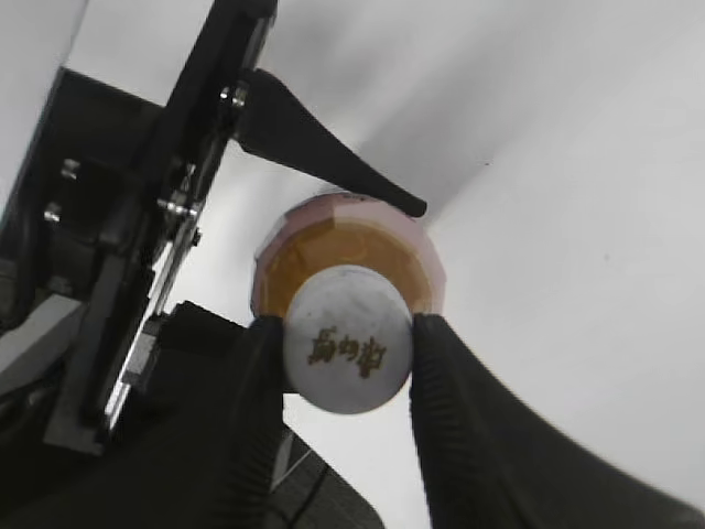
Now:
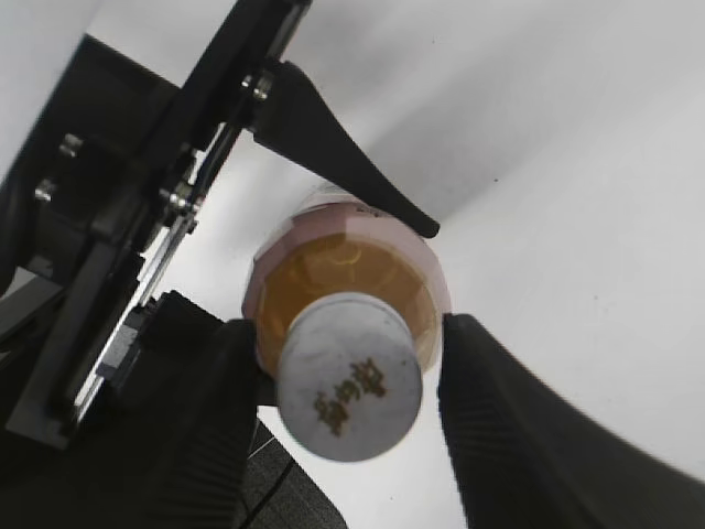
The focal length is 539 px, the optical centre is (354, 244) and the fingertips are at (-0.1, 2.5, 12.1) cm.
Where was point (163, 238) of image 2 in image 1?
[169, 251]
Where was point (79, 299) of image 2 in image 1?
[97, 309]
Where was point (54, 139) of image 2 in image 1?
[55, 166]
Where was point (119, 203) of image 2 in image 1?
[121, 213]
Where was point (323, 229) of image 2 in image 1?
[313, 218]
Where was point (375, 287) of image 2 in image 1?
[365, 260]
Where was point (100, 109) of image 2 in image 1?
[93, 134]
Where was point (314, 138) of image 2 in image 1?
[293, 137]
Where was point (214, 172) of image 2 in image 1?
[207, 182]
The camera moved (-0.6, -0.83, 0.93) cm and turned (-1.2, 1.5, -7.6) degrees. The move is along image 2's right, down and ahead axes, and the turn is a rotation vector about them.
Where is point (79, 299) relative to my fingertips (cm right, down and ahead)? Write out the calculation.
Match in image 1: (97, 309)
Lens distortion: small
Without the rotation = (97, 309) rotated by (1.2, -1.5, 7.6) degrees = (74, 263)
Shift in y = 263 - 299 = -36 px
Pixels from centre = 263 - 244 = 19 px
Depth = (focal length × move down - pixels from centre × move ahead) / shift = (539 × (-0.83) - 19 × 0.93) / (-36) = (-447.37 - 17.67) / (-36) = -465.04 / (-36) = 12.9 cm
Right of the camera = (x - centre x) × depth / focal length = (79 - 354) × 12.9 / 539 = -6.6 cm
Down from the camera = (y - centre y) × depth / focal length = (299 - 244) × 12.9 / 539 = 1.3 cm
Offset = (right, down, depth) - fingertips = (-6.6, 1.3, 12.9) - (-0.1, 2.5, 12.1) = (-6.5, -1.2, 0.8) cm
Is that point where the fingertips would close? no
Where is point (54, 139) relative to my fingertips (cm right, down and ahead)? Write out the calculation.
Match in image 1: (55, 166)
Lens distortion: small
Without the rotation = (55, 166) rotated by (1.2, -1.5, 7.6) degrees = (49, 113)
Shift in y = 113 - 139 = -26 px
Pixels from centre = 113 - 244 = -131 px
Depth = (focal length × move down - pixels from centre × move ahead) / shift = (539 × (-0.83) - (-131) × 0.93) / (-26) = (-447.37 - (-121.83)) / (-26) = -325.54 / (-26) = 12.5 cm
Right of the camera = (x - centre x) × depth / focal length = (54 - 354) × 12.5 / 539 = -7.0 cm
Down from the camera = (y - centre y) × depth / focal length = (139 - 244) × 12.5 / 539 = -2.4 cm
Offset = (right, down, depth) - fingertips = (-7.0, -2.4, 12.5) - (-0.1, 2.5, 12.1) = (-6.9, -4.9, 0.4) cm
Is that point where the fingertips would close? no
